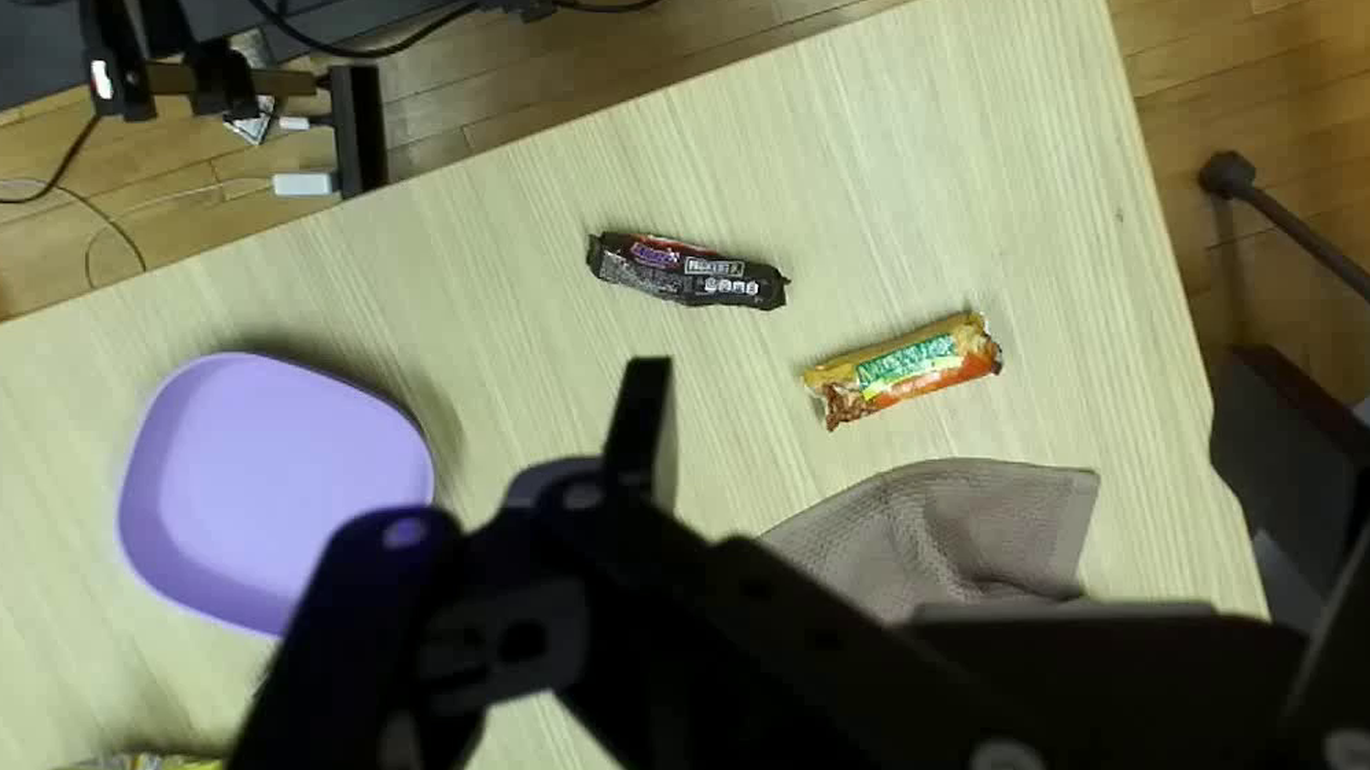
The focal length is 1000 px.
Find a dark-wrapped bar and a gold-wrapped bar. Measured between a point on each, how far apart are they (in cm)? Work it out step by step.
Dark-wrapped bar: pixel (688, 269), depth ~ 62.7 cm
Gold-wrapped bar: pixel (905, 371), depth ~ 64.9 cm
Difference in the image plane ~ 15.4 cm
Depth difference = 64.9 - 62.7 = 2.2 cm
Total distance = sqrt(difference in the image plane**2 + depth difference**2) = sqrt(15.4**2 + 2.2**2) = 15.6 cm
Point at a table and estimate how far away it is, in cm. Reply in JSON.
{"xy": [942, 110], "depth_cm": 63.9}
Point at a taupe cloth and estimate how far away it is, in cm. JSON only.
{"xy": [949, 523], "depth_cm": 68.8}
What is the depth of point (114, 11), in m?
0.52
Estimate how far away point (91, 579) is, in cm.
67.1
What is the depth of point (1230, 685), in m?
0.09
